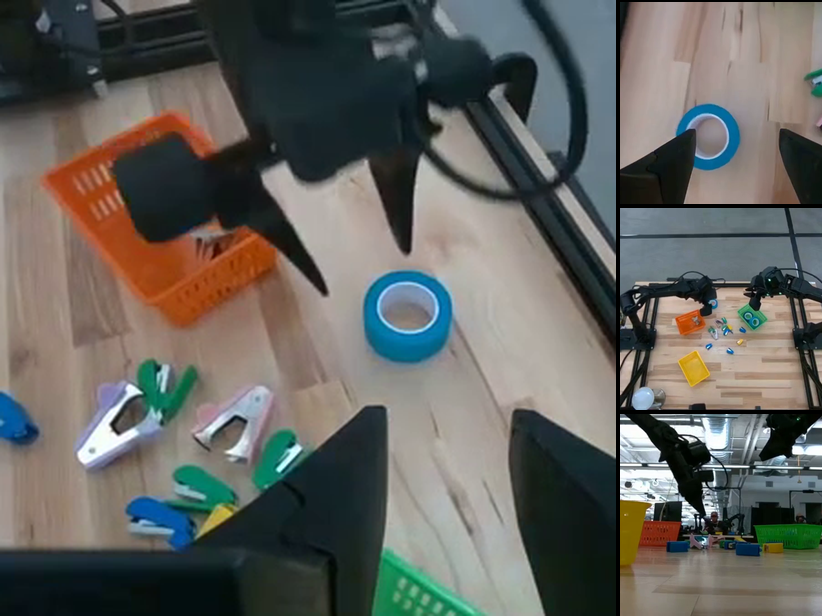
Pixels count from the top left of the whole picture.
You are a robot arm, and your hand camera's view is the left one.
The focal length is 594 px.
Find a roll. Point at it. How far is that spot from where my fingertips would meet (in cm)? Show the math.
Where the fingertips would meet: at (451, 431), depth ≈ 10.9 cm
Roll: at (409, 314), depth ≈ 42.3 cm
Forward = object depth − fingertip depth = 42.3 − 10.9 = 31.4 cm
Right of the fingertips ≈ 0.0 cm
Down from the fingertips ≈ -3.0 cm
Distance = √(forward² + right² + down²) = √(31.4² + 0.0² + (-3.0)²) = 31.5 cm
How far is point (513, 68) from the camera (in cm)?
53.1
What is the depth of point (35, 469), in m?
0.367
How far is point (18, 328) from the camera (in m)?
0.420
